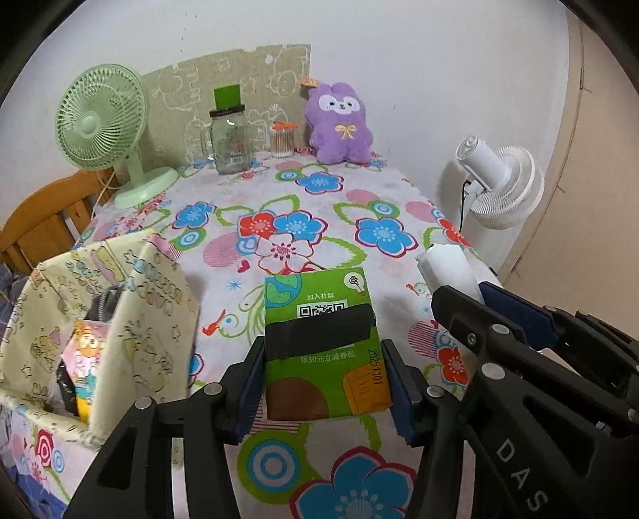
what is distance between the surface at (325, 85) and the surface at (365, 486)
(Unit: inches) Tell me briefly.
Straight line: 26.4 inches.
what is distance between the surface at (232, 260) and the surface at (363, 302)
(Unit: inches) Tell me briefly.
Straight line: 7.8 inches.
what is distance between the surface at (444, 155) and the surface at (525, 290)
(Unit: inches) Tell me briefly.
Straight line: 33.0 inches.
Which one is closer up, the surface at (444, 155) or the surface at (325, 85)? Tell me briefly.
The surface at (325, 85) is in front.
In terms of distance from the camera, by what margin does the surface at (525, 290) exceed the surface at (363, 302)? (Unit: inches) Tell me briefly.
Around 32.2 inches, I think.
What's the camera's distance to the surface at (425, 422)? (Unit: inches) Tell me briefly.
I'd estimate 2.5 inches.
